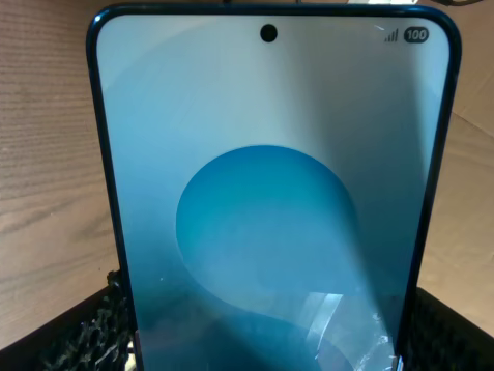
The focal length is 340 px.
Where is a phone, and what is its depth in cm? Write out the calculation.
Location: (273, 105)
Edge pixels: (108, 187), (434, 187)
Span in the image = 434 − 108 = 326 px
Actual span ≈ 6.9 cm
Depth = focal length × actual span ÷ span in the image = 340 × 6.9 ÷ 326 = 7.2 cm
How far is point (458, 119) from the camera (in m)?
0.734
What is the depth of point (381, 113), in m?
0.066
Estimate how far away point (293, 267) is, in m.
0.078
